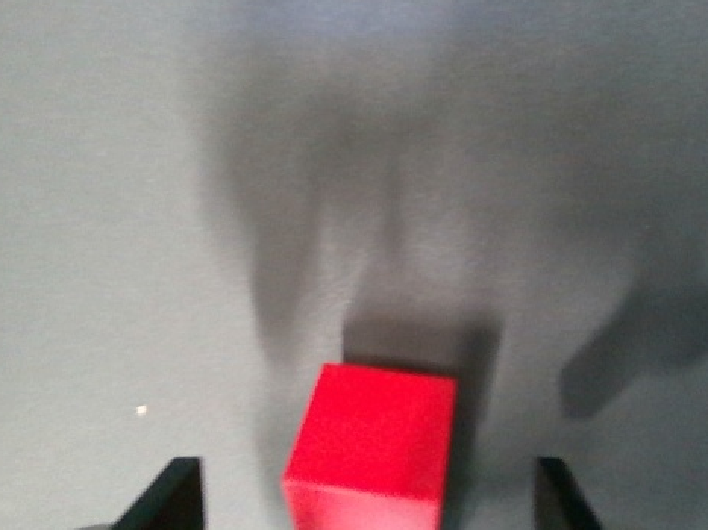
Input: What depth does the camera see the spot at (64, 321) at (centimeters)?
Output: ~17.1 cm.
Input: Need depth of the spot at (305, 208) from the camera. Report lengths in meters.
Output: ~0.136 m.
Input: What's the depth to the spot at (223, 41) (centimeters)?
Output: ~12.1 cm.
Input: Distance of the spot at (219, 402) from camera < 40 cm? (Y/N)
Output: Y.
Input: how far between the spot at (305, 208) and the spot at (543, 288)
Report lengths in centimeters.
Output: ~5.8 cm.
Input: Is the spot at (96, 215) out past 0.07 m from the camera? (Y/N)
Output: Y.
